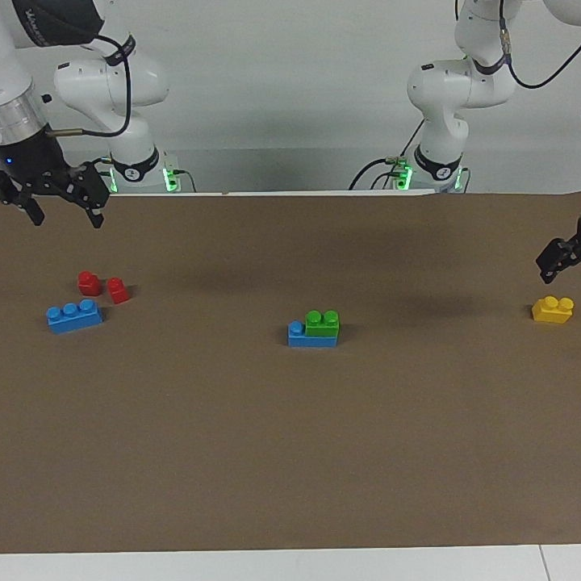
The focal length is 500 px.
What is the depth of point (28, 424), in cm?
89.5
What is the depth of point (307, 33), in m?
1.552
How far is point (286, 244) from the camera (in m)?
1.153
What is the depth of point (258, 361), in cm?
97.2
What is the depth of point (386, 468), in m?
0.860
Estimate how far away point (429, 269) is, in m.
1.116
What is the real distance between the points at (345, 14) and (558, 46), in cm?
71.7
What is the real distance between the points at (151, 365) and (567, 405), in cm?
79.5
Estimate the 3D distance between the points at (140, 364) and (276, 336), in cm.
27.1
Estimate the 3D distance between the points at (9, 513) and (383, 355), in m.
0.708
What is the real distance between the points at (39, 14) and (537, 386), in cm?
97.8
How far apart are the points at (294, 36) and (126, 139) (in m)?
0.691
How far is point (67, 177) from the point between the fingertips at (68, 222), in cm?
10.3
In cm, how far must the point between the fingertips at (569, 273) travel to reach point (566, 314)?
23.5
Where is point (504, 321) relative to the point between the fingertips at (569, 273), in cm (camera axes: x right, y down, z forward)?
-1.2, 9.3, 21.8
